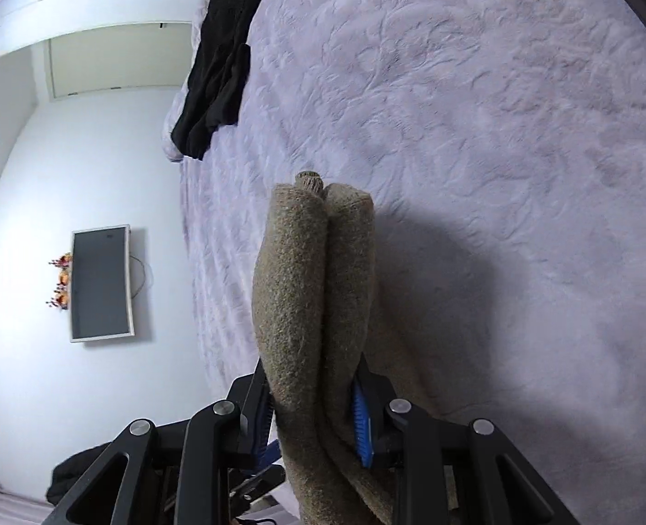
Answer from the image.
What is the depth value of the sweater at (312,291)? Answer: Roughly 9.2cm
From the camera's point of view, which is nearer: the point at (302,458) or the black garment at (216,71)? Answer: The point at (302,458)
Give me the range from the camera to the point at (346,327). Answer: Roughly 9.6cm
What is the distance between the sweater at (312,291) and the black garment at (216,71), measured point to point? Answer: Roughly 65.4cm
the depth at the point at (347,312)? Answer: Roughly 9.6cm
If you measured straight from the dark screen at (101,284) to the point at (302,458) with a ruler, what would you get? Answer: Roughly 180.0cm
